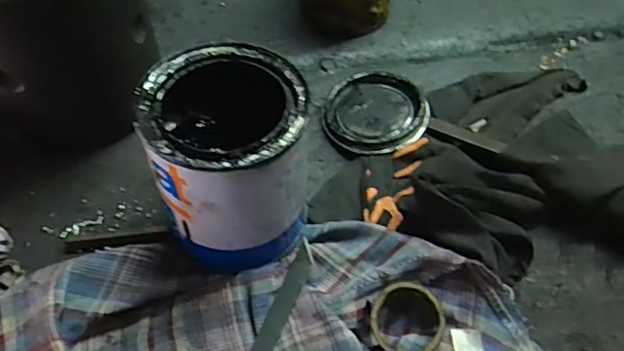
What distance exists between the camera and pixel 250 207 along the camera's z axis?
26.8 centimetres

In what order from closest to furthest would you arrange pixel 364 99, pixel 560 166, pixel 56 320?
pixel 56 320 < pixel 560 166 < pixel 364 99

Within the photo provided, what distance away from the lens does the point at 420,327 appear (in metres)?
0.30

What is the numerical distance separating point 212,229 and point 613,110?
31.7 cm

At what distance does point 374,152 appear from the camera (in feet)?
1.19

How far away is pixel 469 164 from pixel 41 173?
27.4 centimetres

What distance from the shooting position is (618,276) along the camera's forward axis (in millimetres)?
326

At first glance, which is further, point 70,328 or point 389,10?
point 389,10

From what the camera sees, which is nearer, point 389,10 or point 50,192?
point 50,192

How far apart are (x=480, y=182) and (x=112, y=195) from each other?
0.769 feet

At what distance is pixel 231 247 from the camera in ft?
0.98

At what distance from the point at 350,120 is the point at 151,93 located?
155 millimetres

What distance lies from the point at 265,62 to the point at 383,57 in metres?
0.17

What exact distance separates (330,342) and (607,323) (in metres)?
0.17

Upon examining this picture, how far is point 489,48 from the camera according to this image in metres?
0.45

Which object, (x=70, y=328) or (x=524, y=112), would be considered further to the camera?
(x=524, y=112)

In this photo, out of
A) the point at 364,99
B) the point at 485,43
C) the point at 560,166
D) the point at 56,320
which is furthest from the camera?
the point at 485,43

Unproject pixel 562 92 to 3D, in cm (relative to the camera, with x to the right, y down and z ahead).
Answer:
(19.9, -6.6, 41.3)

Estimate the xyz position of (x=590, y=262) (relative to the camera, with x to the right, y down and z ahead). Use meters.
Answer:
(0.176, 0.055, 0.333)

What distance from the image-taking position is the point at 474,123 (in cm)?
38.5

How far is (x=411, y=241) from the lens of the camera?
1.033 feet

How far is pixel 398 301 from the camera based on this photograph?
0.31m

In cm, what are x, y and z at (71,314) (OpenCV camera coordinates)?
(-12.9, 7.5, 30.2)
